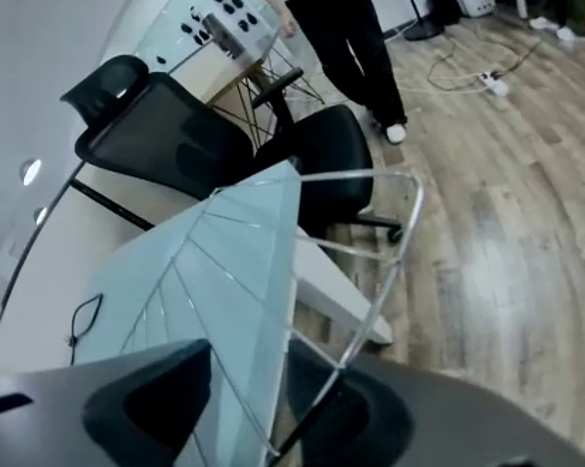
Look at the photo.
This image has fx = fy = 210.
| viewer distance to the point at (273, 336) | 130 mm. |
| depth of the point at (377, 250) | 885 mm. |
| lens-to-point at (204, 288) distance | 168 mm. |
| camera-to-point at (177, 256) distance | 222 mm. |
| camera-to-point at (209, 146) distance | 712 mm. |
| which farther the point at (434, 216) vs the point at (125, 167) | The point at (434, 216). |
